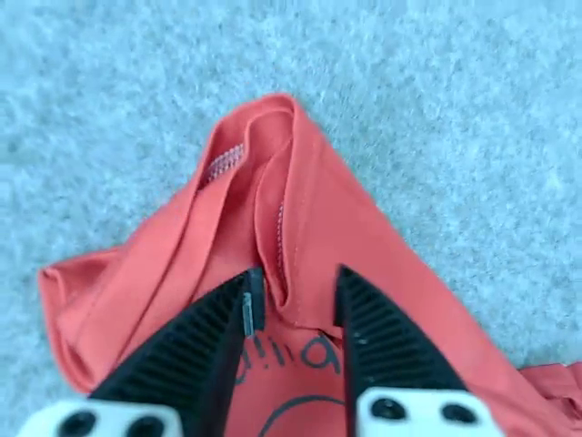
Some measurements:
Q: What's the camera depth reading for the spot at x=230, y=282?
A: 0.121 meters
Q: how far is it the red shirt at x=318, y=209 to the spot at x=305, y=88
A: 0.047 meters
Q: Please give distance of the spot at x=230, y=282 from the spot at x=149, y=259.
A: 0.024 meters
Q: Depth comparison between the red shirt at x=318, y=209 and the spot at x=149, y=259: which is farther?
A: the red shirt at x=318, y=209
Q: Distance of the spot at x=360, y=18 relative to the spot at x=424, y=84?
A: 0.039 meters
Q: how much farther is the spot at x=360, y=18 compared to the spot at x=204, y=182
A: 0.026 meters
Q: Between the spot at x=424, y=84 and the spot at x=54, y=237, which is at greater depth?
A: the spot at x=424, y=84
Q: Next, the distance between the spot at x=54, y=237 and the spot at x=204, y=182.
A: 0.049 meters
